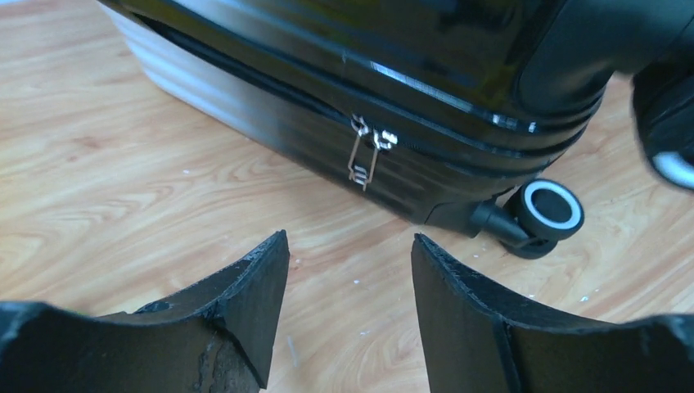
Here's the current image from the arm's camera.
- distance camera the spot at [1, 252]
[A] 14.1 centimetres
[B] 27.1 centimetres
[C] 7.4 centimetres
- [B]
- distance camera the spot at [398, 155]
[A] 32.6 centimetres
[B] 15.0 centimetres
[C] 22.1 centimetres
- [C]
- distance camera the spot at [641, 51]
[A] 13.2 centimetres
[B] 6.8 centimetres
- [A]
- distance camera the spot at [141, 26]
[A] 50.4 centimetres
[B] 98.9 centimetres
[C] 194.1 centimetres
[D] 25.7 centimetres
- [D]
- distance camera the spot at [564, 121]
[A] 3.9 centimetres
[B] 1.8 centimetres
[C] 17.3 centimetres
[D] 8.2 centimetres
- [C]
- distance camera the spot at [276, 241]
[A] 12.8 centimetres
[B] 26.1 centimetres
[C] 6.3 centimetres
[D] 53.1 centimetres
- [A]
